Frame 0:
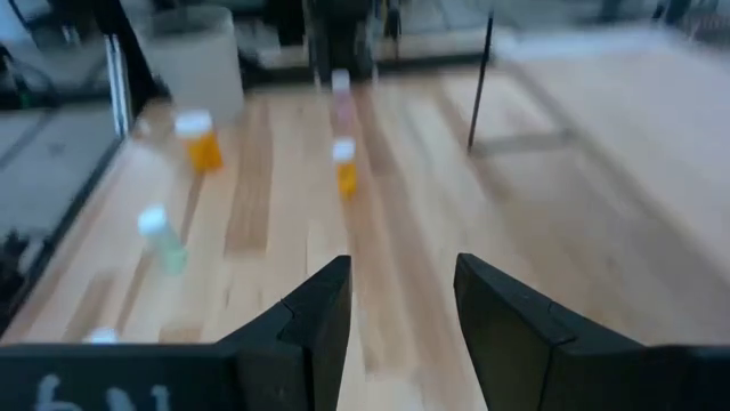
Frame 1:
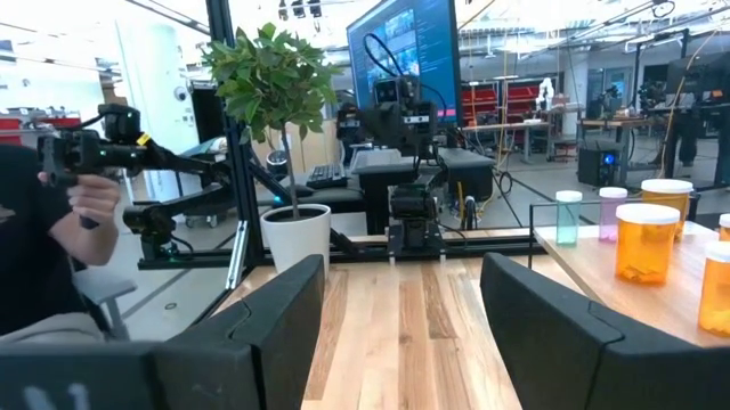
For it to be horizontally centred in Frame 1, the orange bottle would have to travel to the left.
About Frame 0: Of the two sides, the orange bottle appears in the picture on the left.
